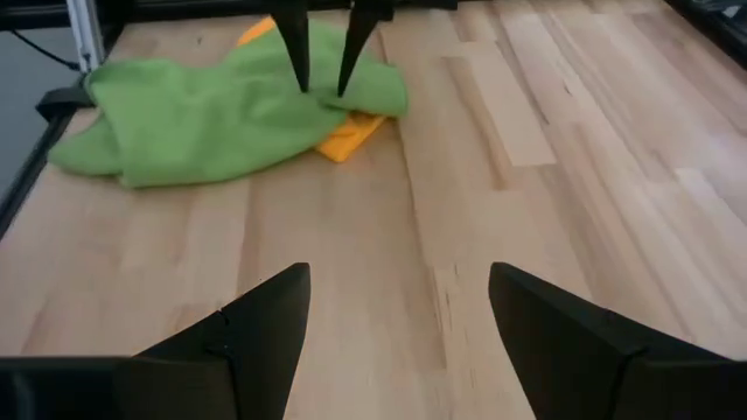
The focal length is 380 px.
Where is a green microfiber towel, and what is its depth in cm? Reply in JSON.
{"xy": [195, 124], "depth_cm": 33.3}
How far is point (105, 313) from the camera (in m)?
0.26
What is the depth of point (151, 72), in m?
0.38
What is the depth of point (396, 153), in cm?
34.7
